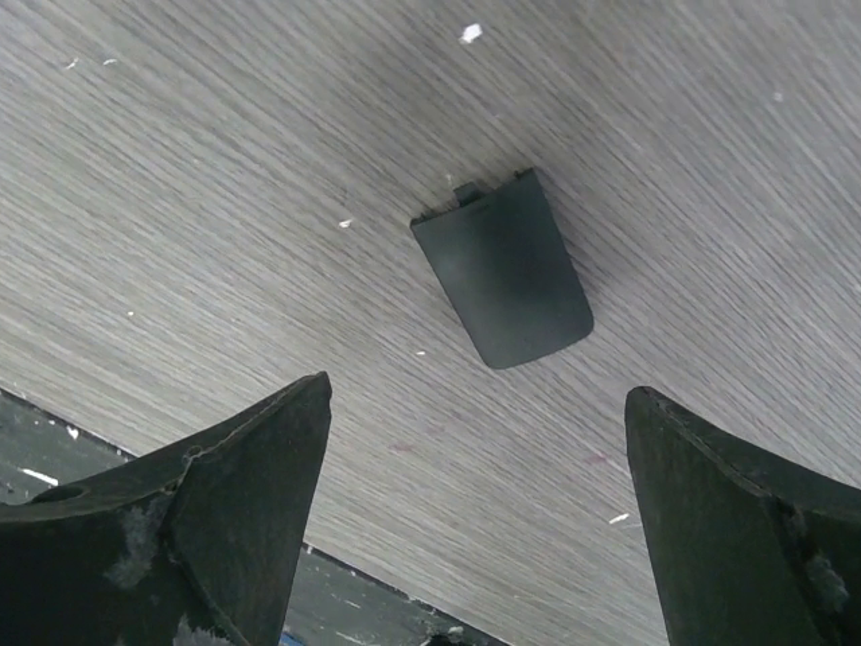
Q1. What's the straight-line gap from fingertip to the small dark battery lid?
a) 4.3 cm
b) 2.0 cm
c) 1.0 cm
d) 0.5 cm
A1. a)

